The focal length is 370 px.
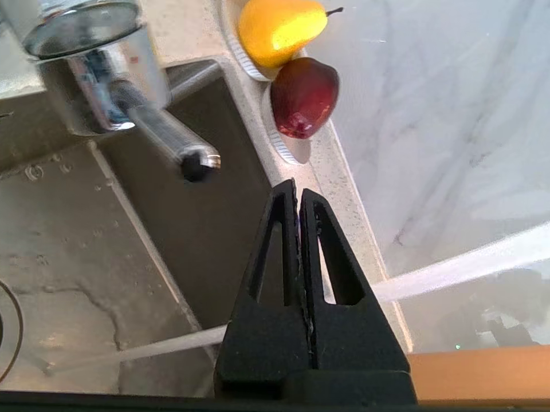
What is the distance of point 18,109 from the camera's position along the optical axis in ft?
0.703

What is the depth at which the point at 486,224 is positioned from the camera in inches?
20.03

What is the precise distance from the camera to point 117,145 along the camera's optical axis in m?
0.484

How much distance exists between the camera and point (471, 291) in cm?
55.8

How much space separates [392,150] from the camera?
50.7cm

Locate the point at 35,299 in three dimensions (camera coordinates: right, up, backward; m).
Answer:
(-0.251, -0.098, -0.374)

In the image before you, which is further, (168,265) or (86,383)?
(168,265)

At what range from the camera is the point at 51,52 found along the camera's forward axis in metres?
0.149

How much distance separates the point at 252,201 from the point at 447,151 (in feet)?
0.849

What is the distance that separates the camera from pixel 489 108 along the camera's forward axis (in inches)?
17.75

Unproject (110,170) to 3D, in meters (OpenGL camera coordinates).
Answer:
(-0.227, 0.048, -0.502)

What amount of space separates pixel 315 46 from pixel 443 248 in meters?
0.331

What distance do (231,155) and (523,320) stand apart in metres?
0.486

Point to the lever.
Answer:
[177, 142]

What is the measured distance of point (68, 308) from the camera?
0.403 metres

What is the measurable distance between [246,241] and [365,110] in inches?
9.14
